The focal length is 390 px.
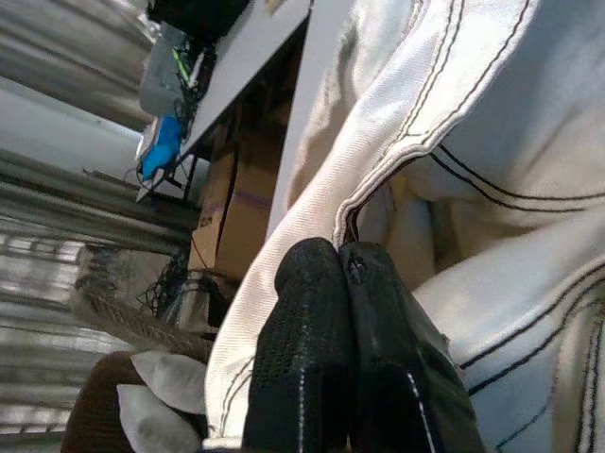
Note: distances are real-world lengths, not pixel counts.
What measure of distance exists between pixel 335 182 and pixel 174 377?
1.068 metres

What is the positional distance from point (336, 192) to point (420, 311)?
0.158ft

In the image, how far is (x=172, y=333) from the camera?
1.053 metres

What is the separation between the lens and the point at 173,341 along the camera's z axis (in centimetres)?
104.4

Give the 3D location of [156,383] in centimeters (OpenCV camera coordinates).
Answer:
(-41.7, 44.1, 104.8)

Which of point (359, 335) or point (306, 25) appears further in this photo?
point (306, 25)

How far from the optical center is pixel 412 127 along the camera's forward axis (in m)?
0.092

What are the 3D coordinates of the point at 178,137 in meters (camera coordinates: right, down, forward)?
(-0.389, -0.266, 1.148)

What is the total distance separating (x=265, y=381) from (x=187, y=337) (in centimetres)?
109.8

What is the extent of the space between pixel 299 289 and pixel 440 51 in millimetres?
71

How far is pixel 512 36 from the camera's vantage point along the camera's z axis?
8.4cm

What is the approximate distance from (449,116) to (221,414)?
104 millimetres

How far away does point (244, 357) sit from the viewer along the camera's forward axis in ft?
0.403

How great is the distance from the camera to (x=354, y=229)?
0.333ft

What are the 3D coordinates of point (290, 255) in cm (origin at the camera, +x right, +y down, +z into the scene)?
(-0.4, 0.7, 9.2)

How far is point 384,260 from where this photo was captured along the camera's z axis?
7.8 centimetres

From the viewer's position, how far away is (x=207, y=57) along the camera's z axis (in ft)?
3.470

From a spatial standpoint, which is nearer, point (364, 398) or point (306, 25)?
point (364, 398)

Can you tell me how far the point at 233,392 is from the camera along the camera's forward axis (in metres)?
0.116

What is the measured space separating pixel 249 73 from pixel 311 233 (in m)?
0.806
